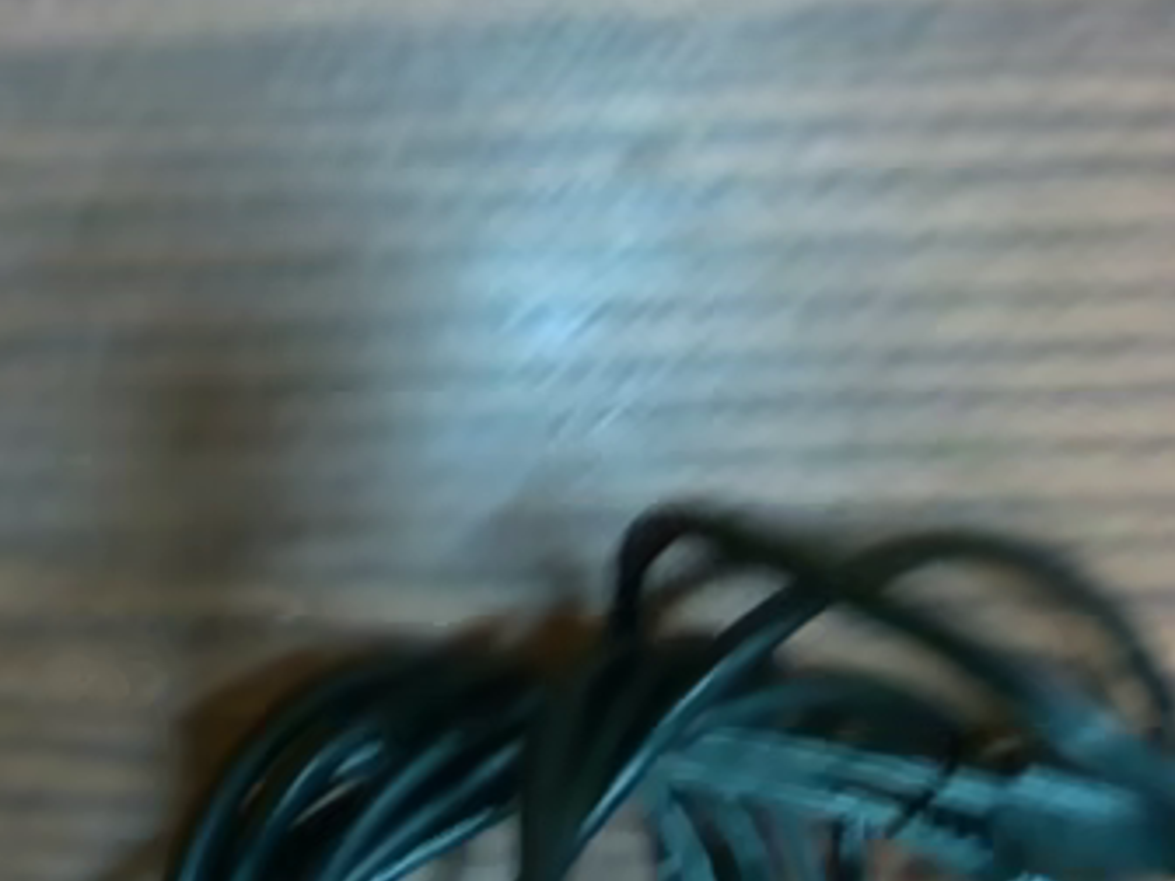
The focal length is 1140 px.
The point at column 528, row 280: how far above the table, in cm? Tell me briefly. It's 0.0 cm up.
